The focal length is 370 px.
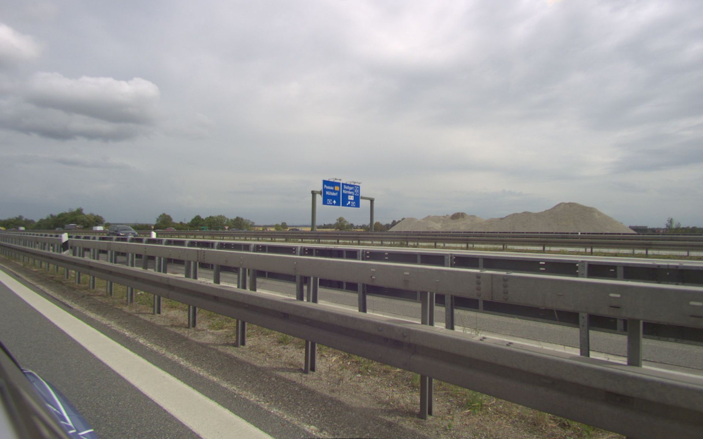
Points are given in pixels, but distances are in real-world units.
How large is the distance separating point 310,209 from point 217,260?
40.4m

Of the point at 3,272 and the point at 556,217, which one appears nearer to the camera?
the point at 3,272

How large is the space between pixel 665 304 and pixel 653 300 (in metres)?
0.44

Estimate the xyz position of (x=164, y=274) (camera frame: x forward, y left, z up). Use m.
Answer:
(10.98, 5.45, -1.65)

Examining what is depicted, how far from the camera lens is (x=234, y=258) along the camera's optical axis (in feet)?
55.5

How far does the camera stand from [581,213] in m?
71.5

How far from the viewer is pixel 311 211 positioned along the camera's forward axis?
5640 cm

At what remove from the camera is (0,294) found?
26.7 feet

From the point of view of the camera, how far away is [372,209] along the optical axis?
6844 cm

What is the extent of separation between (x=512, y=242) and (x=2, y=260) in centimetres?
2502

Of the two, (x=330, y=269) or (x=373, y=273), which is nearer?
(x=373, y=273)

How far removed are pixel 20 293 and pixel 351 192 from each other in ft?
184

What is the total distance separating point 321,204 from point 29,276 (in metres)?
46.7

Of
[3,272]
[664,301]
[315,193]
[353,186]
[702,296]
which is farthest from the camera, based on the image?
[353,186]

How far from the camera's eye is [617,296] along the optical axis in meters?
7.33

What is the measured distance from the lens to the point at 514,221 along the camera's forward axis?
255 feet

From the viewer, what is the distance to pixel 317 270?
1209cm

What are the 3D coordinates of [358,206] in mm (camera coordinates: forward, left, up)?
(64723, -2234, 1944)

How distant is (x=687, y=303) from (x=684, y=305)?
23cm

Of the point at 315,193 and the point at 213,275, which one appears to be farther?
the point at 315,193

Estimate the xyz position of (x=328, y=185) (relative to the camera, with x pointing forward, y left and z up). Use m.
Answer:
(58.91, 2.74, 5.11)

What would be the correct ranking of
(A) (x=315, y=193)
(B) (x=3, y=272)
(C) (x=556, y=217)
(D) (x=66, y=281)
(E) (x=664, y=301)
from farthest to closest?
(C) (x=556, y=217)
(A) (x=315, y=193)
(B) (x=3, y=272)
(D) (x=66, y=281)
(E) (x=664, y=301)

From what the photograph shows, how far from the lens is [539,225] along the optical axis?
73.9 metres
